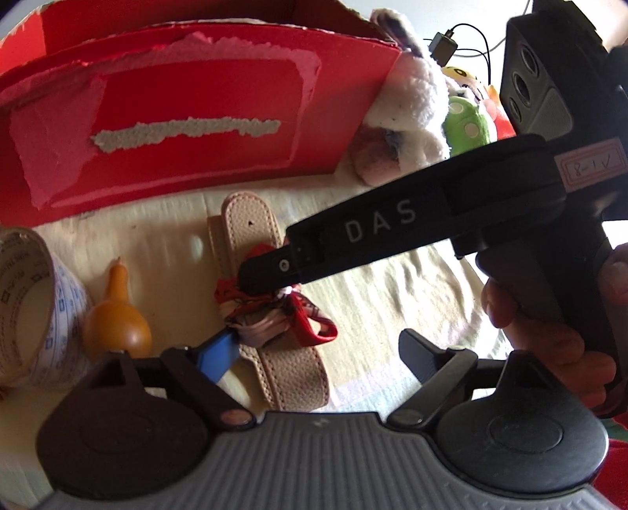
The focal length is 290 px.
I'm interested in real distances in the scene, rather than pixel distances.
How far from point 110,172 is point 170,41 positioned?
9.6 centimetres

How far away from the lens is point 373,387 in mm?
182

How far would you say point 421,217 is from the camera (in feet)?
0.240

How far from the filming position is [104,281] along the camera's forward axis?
0.151 meters

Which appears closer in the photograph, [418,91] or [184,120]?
[184,120]

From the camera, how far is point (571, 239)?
0.244ft

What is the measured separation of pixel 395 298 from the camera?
0.720 ft

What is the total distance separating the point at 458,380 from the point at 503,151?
0.065 meters

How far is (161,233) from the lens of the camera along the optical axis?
180 mm

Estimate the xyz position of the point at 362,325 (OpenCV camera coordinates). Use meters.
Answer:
(0.027, 0.045, 0.200)

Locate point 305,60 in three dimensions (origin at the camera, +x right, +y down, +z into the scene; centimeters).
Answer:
(-1.0, -11.4, 13.8)

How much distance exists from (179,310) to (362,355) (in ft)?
0.404

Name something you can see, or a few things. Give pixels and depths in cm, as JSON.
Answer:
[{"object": "beige leather strap", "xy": [251, 219], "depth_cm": 17.4}, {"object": "green plush", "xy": [466, 121], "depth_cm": 21.2}, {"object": "white plush toy", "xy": [408, 114], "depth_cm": 18.3}, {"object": "red-and-white scarf", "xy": [274, 318], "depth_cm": 14.0}, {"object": "brown gourd", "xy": [117, 318], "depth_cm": 11.5}, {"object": "red cardboard box", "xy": [165, 130], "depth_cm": 14.2}]

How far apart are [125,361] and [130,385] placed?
1.5 centimetres

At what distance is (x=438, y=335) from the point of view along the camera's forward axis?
21.7 cm

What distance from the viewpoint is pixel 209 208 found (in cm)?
20.0

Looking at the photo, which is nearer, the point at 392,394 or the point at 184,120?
the point at 184,120

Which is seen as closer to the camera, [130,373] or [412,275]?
[130,373]
